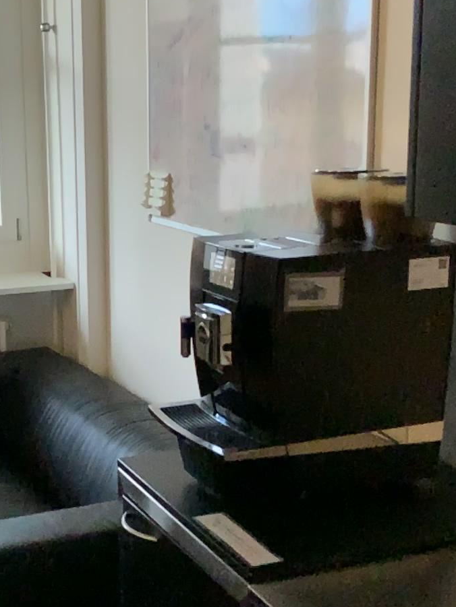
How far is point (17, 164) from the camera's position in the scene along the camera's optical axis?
4297mm

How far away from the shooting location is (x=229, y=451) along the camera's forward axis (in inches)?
74.2

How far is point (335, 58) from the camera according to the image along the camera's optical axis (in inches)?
93.0

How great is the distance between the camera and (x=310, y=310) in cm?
181

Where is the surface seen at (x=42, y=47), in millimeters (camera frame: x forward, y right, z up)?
(4055, -707, 978)

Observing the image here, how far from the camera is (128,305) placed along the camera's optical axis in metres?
3.56

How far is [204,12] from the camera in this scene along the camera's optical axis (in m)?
2.90

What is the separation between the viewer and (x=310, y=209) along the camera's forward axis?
8.03 feet

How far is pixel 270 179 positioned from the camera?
2635 mm

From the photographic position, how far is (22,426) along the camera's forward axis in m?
3.67
